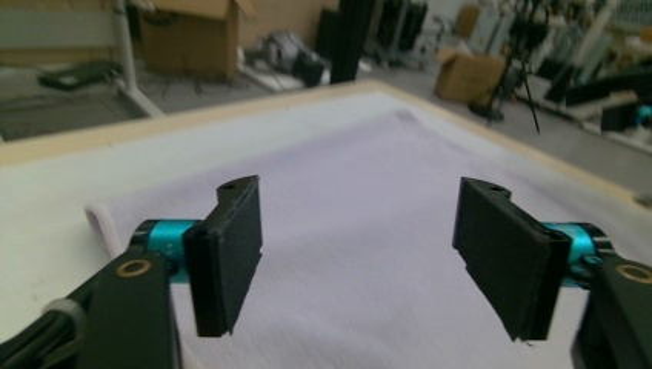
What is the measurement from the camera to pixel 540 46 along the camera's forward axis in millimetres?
2914

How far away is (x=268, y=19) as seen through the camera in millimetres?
2604

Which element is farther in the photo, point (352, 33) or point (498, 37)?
point (498, 37)

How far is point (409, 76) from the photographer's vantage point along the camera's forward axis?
3.10 m

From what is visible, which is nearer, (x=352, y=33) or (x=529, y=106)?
(x=352, y=33)

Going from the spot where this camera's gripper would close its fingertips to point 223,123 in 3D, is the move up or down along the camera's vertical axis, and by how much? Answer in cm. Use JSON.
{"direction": "up", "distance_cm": 7.3}

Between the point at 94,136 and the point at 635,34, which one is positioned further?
the point at 635,34

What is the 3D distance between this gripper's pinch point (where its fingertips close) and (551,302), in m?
0.06

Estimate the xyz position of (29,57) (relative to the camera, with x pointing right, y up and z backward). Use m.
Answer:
(-1.610, 0.690, -1.802)

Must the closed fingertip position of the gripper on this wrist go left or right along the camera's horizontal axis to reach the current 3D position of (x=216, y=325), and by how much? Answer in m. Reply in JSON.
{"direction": "left", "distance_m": 0.033}

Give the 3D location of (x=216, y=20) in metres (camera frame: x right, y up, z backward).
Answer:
(-0.634, 0.944, -1.911)

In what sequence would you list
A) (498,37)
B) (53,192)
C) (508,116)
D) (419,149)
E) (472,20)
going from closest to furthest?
(53,192)
(419,149)
(508,116)
(498,37)
(472,20)

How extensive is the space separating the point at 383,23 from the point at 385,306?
3.77 m

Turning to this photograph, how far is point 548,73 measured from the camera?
2781mm

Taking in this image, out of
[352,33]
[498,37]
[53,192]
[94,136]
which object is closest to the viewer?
[53,192]

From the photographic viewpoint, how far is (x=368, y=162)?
344mm

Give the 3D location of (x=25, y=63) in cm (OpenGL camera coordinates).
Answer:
(-164.3, 66.0, -181.1)

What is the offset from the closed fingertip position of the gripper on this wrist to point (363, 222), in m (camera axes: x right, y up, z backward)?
(0.020, -0.022, -0.149)

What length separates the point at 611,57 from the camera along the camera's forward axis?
9.136ft

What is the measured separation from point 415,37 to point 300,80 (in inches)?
76.16

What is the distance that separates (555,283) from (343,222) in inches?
7.63

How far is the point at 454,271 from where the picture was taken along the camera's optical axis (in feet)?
0.78

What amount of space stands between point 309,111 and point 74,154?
251 millimetres

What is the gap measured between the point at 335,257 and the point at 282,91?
205.1 cm

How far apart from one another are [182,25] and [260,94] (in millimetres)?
577

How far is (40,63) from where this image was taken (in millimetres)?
1838

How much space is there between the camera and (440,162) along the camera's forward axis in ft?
1.22
